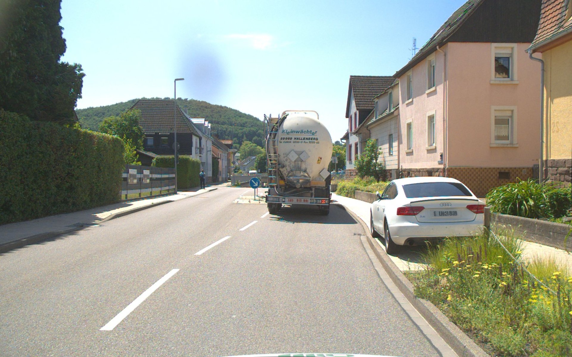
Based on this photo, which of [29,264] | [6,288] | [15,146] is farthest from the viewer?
[15,146]

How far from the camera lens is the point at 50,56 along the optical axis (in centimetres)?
1752

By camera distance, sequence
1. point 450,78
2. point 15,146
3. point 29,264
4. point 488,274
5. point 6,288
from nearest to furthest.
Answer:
1. point 488,274
2. point 6,288
3. point 29,264
4. point 15,146
5. point 450,78

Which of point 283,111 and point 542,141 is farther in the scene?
point 283,111

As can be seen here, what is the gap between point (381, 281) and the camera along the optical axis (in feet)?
23.7

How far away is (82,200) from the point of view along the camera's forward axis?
17509mm

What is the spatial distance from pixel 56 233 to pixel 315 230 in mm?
6853

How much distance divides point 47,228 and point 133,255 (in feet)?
15.7

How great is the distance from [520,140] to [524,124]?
744mm

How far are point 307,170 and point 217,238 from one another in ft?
20.2

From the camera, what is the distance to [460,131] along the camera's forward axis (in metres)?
22.8

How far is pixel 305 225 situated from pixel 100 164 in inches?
351

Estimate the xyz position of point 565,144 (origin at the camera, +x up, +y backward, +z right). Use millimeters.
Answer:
(842, -13692, 7817)

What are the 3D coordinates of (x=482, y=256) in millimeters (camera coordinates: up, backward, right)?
(-936, -5836, 2329)

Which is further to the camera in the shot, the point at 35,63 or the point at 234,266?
the point at 35,63

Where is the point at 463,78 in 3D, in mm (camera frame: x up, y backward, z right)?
(4408, -22775, 8193)

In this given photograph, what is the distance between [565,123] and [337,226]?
7.20m

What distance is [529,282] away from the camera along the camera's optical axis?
5579 millimetres

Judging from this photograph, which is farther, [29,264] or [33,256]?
[33,256]

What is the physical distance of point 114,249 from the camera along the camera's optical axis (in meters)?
9.66

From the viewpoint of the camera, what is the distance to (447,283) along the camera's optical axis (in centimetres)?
612

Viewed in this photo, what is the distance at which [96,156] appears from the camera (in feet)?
60.2

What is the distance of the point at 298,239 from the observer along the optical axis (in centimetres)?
1179
